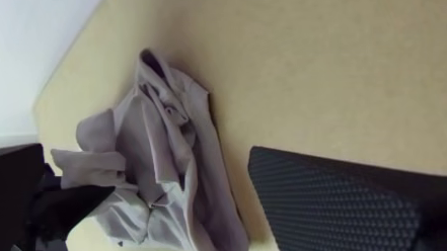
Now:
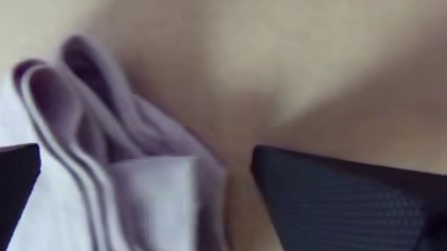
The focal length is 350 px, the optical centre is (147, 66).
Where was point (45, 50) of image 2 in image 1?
[129, 41]
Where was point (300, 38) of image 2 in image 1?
out of view
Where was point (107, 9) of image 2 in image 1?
[147, 12]
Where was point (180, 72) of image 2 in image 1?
[171, 22]
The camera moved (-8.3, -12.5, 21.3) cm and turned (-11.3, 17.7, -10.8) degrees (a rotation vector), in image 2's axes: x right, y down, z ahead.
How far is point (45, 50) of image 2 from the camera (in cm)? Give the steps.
Same point in image 1: (129, 41)
Lens distortion: small
With the camera's turn undone = (129, 41) rotated by (11.3, -17.7, 10.8) degrees = (25, -49)
Parallax in y = -49 - 50 = -99 px
Pixels from centre = -49 - 66 = -115 px
Depth = (focal length * move down - pixels from centre * move ahead) / parallax = (350 * (-12.5) - (-115) * 21.3) / (-99) = (-4375 - (-2449.5)) / (-99) = -1925.5 / (-99) = 19.4 cm
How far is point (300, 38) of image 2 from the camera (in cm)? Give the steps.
Same point in image 1: out of view, so can't triangulate
Depth by eye ~ 10.2 cm
